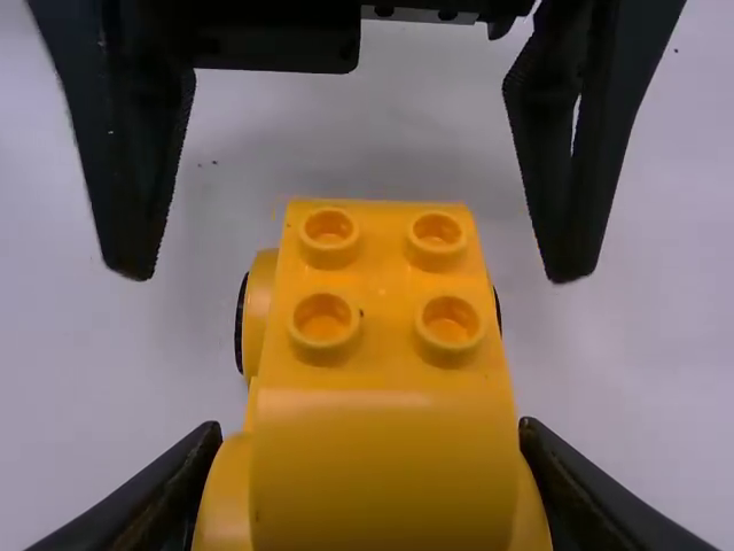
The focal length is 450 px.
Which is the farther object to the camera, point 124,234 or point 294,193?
point 294,193

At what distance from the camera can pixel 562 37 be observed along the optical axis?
0.116 m

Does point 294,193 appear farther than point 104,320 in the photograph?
Yes

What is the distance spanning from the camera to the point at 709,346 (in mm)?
136

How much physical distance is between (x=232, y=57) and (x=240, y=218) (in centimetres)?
5.1

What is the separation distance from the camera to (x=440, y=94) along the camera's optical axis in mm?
222

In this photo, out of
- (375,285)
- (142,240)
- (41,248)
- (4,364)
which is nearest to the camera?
(375,285)

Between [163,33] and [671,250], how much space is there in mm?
176

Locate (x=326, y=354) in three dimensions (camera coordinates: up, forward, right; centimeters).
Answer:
(-1.0, 6.2, -0.6)

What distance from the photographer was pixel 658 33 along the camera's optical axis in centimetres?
8.9

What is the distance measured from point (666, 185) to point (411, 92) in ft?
0.399

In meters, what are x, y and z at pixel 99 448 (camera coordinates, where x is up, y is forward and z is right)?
(-0.039, 0.104, -0.063)

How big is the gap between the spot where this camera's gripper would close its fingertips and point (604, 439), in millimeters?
63

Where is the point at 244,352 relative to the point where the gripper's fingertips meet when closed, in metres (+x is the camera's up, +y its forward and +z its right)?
(0.019, 0.002, -0.027)

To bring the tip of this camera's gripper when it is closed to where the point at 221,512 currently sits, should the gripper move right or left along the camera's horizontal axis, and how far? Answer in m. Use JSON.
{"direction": "left", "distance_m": 0.023}

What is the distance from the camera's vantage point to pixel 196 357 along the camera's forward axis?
0.121 metres

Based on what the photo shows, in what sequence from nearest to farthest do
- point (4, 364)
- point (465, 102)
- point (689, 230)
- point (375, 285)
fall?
point (375, 285) → point (4, 364) → point (689, 230) → point (465, 102)

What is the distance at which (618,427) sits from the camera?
0.383ft

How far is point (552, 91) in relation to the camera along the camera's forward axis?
13.2 cm

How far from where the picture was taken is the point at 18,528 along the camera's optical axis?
0.306 ft

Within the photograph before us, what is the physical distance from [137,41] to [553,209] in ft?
0.358

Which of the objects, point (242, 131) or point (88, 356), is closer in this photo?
point (88, 356)

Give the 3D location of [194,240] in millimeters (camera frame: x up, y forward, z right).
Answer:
(13, 148, -58)

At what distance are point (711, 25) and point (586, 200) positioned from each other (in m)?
0.329

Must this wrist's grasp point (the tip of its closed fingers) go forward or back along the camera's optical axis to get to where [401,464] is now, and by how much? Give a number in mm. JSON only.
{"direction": "back", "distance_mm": 37}

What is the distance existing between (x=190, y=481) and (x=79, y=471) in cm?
4.3

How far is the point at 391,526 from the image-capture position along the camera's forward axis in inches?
2.30
